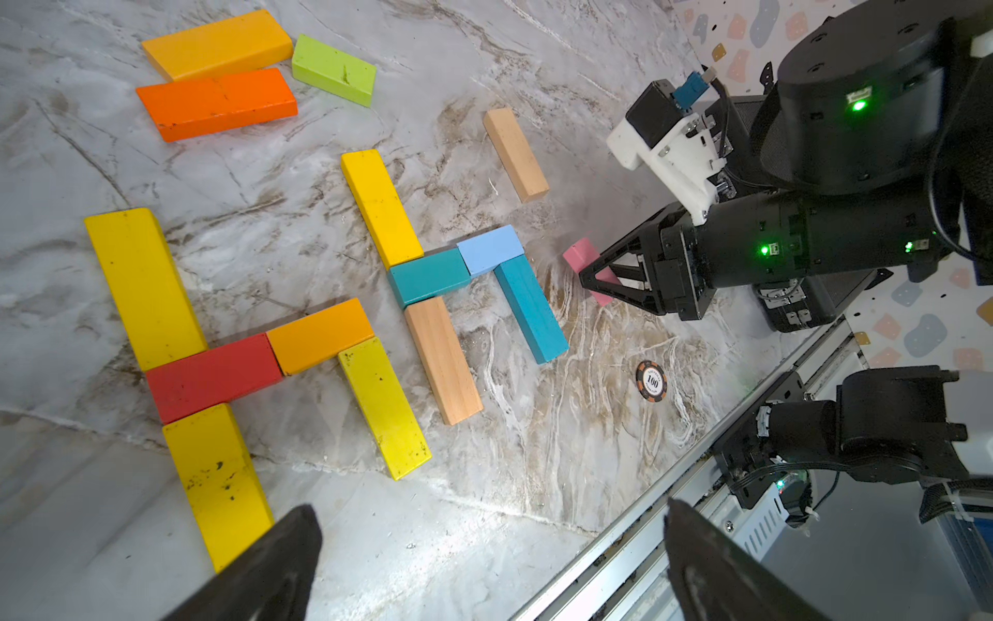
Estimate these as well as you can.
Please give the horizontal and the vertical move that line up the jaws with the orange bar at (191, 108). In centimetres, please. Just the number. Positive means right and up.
(-20.1, +10.3)
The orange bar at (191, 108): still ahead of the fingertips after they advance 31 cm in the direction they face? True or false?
False
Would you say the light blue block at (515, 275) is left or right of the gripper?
right
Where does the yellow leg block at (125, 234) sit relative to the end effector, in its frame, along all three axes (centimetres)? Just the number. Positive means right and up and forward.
(-21.2, +4.0, +14.1)
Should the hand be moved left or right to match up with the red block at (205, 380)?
left
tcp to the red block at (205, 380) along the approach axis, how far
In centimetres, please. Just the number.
10.3
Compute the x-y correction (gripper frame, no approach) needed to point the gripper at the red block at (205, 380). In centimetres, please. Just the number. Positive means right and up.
(-16.5, -3.0)
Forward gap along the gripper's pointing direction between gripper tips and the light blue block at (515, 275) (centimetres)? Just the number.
23.0
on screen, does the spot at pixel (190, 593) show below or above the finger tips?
Below
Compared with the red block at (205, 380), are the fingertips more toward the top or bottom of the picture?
Bottom
